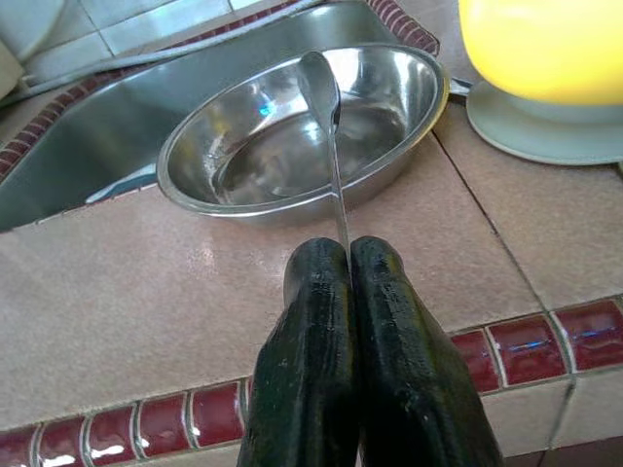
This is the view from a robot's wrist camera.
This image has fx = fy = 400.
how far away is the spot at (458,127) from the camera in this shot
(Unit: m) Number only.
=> 0.19
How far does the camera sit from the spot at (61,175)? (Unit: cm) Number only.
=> 45
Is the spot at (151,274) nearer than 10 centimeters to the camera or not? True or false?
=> False
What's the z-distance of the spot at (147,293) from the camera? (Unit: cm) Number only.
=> 18
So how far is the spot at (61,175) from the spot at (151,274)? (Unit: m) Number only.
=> 0.35
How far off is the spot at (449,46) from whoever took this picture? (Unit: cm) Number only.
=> 26
